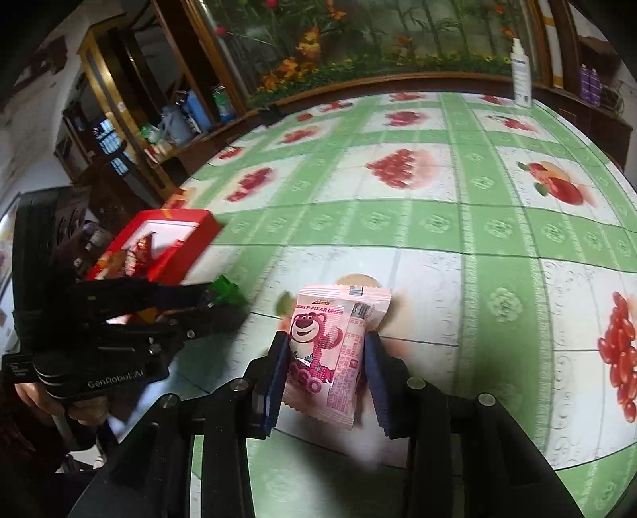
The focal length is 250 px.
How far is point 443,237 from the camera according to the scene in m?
0.16

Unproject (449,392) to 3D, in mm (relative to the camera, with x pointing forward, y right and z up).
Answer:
(100, 62, -59)

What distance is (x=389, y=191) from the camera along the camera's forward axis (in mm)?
217

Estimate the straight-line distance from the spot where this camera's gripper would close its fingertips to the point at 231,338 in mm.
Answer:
78

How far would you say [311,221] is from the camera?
221 millimetres

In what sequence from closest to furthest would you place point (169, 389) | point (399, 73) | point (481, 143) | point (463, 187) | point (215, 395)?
point (215, 395), point (169, 389), point (463, 187), point (481, 143), point (399, 73)

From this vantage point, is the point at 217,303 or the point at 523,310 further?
the point at 217,303

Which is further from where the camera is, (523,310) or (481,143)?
(481,143)

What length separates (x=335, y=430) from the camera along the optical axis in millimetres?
106

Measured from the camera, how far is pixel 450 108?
0.34 metres

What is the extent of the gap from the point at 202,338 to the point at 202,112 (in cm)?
176.5

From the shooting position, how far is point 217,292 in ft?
0.54

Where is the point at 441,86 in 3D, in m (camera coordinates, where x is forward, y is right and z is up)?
(0.822, 0.566, 0.912)

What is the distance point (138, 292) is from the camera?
0.14 meters

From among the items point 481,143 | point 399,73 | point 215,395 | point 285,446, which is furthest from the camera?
point 399,73

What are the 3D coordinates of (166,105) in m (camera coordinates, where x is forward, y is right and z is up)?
(1.203, -1.178, 1.257)

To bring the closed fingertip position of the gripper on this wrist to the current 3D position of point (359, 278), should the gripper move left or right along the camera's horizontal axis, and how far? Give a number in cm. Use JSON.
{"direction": "right", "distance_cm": 2.2}

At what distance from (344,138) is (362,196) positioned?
18.9 cm

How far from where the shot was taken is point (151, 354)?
3.69 inches

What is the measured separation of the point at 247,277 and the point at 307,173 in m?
0.17

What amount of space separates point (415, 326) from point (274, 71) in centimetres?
154.0

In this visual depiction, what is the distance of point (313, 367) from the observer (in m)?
0.11

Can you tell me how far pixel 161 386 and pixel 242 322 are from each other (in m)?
0.10

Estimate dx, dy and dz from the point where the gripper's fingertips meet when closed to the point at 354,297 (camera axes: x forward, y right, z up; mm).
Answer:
(5, 15, 24)

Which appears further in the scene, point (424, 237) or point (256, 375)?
point (424, 237)

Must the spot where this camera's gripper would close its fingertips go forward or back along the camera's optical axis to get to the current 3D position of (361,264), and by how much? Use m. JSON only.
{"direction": "forward", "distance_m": 0.041}

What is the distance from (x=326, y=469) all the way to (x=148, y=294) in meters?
0.17
